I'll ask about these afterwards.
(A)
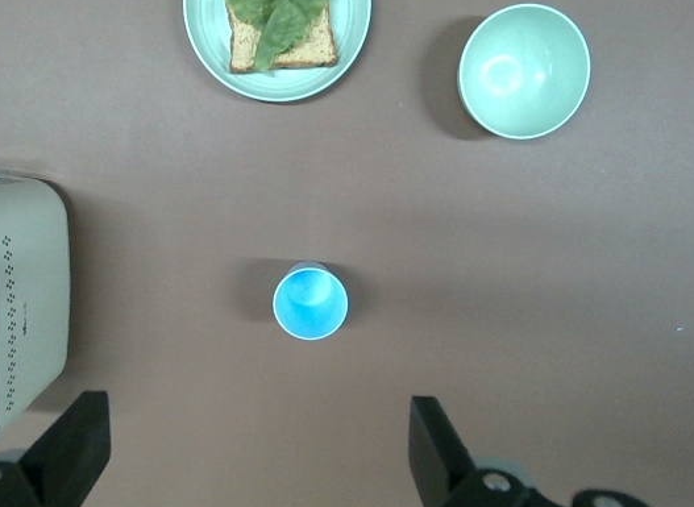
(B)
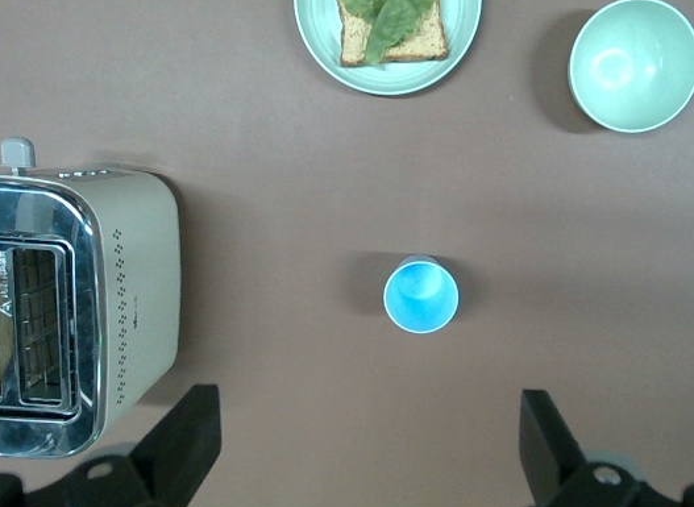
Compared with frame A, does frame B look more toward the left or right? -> left
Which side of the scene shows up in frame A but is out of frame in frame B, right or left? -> right
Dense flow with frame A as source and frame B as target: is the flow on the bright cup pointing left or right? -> right
